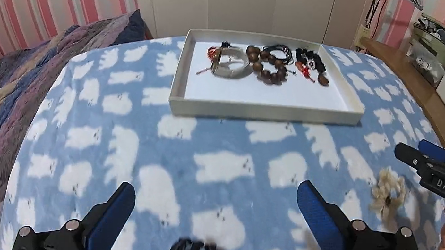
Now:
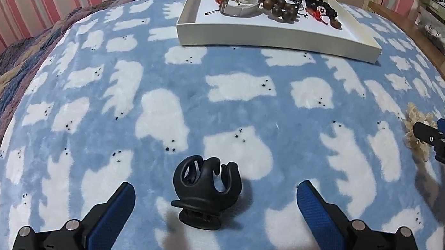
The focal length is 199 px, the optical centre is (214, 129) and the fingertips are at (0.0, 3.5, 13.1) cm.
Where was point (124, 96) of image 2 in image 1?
[123, 168]
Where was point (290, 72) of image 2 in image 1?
[270, 149]
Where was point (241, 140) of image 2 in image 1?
[221, 218]
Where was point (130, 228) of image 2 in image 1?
out of view
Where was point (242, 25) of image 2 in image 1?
[229, 103]
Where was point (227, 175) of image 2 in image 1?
out of view
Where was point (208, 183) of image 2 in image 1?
out of view
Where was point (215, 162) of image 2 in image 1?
[200, 244]
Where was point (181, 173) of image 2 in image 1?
out of view
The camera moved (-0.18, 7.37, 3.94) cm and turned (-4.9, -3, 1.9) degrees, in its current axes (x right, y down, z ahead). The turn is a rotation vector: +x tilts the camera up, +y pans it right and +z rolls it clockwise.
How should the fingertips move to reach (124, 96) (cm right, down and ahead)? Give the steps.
In image 1: (123, 168)
Lens distortion: too large to triangulate
Depth by eye ≈ 21.3 cm
Right of the camera ≈ -10.6 cm
Down from the camera ≈ -3.9 cm
Offset = (right, down, depth) - fingertips = (-10.6, -3.9, 21.3) - (0.0, 3.5, 13.1) = (-10.6, -7.4, 8.2) cm
Between the fingers? no
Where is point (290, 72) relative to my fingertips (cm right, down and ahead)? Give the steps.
In image 1: (270, 149)
Lens distortion: too large to triangulate
Depth by eye ≈ 23.2 cm
Right of the camera ≈ 9.6 cm
Down from the camera ≈ -7.3 cm
Offset = (right, down, depth) - fingertips = (9.6, -7.3, 23.2) - (0.0, 3.5, 13.1) = (9.6, -10.8, 10.1) cm
Between the fingers? no
